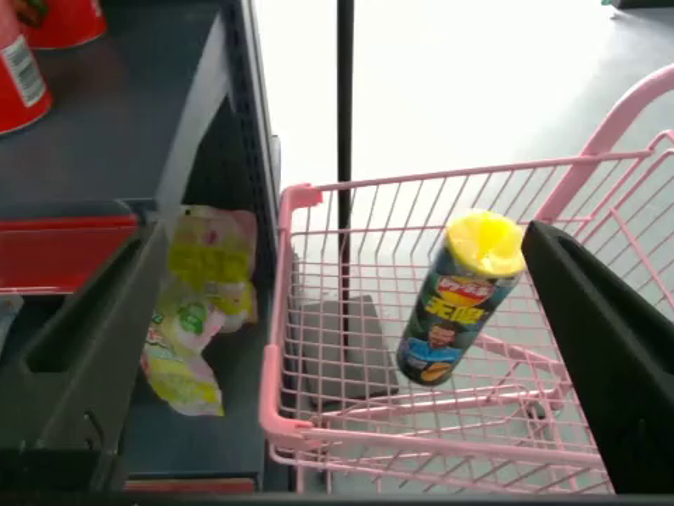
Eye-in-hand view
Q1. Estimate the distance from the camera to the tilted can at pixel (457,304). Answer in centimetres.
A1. About 41.4 cm.

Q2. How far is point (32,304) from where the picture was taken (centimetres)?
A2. I'd estimate 66.0 cm.

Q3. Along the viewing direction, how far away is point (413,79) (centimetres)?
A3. 226.6 cm from the camera.

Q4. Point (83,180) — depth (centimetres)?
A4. Estimated at 22.8 cm.

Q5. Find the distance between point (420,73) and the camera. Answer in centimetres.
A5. Maybe 229.3 cm.

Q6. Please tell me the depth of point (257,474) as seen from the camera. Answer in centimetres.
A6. 51.9 cm.

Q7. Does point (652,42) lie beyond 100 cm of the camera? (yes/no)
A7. Yes.

